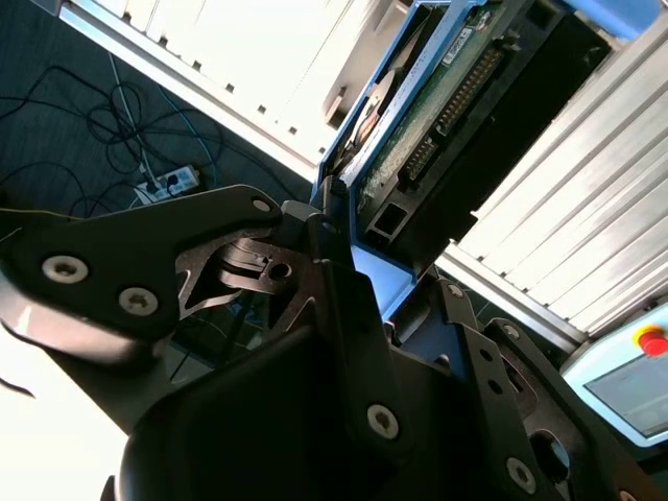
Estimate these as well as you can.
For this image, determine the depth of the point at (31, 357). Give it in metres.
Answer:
That's 0.064 metres.
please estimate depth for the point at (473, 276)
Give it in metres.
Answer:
Looks like 0.536 metres.
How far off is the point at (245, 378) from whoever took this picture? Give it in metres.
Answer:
About 0.068 metres from the camera.
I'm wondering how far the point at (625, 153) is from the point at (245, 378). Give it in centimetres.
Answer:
51.0 centimetres or so.
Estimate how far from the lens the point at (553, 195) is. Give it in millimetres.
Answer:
I'd say 470 millimetres.
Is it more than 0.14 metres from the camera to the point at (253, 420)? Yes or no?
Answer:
No.
